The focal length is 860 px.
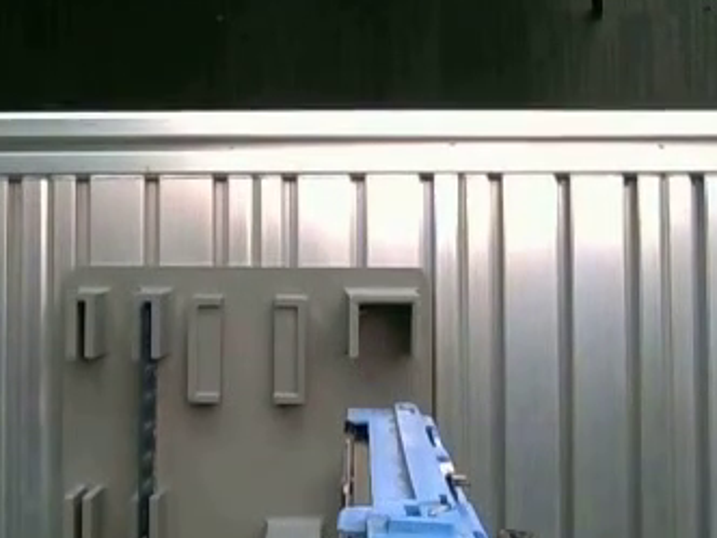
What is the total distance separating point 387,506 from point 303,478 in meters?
0.33

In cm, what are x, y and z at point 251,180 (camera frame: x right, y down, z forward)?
(-6.1, -5.1, 48.9)

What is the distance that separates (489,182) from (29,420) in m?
0.29

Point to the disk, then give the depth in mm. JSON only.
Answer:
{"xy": [409, 534], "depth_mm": 141}

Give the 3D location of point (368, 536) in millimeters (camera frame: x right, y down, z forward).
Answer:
(2, 43, 140)

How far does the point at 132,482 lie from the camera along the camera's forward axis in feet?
1.58

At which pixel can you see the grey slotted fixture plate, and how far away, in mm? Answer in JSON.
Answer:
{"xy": [234, 435], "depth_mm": 480}

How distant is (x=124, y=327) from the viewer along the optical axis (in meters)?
0.48

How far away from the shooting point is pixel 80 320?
46.2cm

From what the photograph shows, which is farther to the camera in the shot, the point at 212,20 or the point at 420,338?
the point at 212,20

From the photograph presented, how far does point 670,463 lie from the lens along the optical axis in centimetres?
49.7

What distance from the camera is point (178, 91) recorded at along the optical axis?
127.6cm

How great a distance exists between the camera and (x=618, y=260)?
1.623ft

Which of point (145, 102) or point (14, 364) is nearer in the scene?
point (14, 364)

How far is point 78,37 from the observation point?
128.0cm

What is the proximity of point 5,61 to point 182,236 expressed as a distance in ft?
3.13

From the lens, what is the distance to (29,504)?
48.8 cm

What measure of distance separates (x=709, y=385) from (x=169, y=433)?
30.9cm
